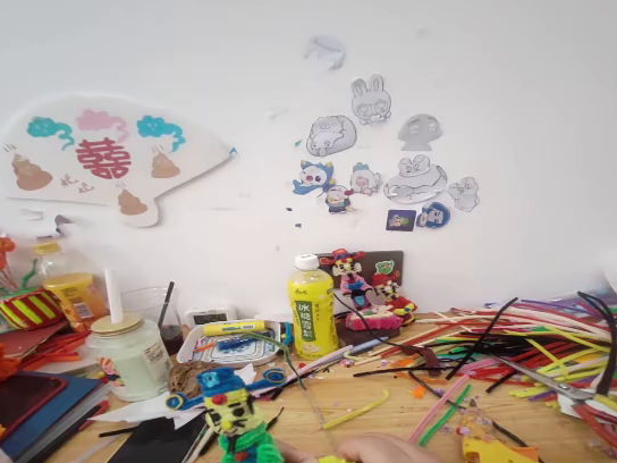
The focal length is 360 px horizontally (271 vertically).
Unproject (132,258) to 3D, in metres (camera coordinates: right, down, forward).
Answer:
(-0.284, 0.067, 0.616)

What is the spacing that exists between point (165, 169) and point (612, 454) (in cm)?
68.7

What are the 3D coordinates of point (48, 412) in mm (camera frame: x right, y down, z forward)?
(-299, 280, 404)

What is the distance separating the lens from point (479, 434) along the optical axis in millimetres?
304

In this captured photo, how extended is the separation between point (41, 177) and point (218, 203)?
9.53 inches

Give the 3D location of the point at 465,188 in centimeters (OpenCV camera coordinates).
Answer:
(24.0, -8.2, 55.2)

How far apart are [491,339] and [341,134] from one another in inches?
17.09

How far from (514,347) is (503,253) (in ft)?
0.684

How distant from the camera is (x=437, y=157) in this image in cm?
53.9

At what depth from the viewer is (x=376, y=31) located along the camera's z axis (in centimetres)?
48.9

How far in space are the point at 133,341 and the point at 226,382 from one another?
0.879ft

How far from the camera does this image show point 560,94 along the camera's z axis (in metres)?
0.511

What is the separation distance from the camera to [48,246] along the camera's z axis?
578mm

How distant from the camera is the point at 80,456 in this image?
0.352 meters

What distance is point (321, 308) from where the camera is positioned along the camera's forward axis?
46.4 cm

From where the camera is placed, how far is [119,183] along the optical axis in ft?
1.853

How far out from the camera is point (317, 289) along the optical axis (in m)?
0.455
